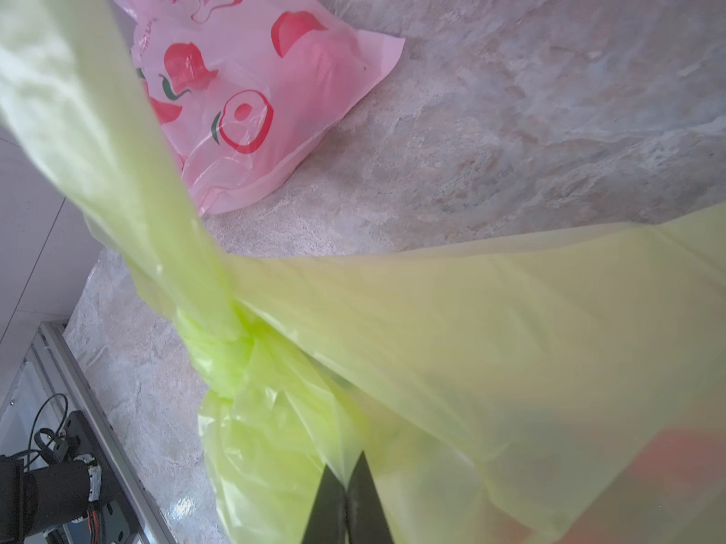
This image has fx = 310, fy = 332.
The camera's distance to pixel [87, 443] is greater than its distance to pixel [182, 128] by 9.7 centimeters.
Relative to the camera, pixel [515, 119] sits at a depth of 25.3 centimeters.
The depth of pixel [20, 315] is 50.3 centimeters.
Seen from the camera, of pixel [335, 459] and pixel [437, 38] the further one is pixel [437, 38].
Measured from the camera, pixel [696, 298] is 18.3 centimeters away.
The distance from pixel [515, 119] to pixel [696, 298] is 15.9 centimeters.
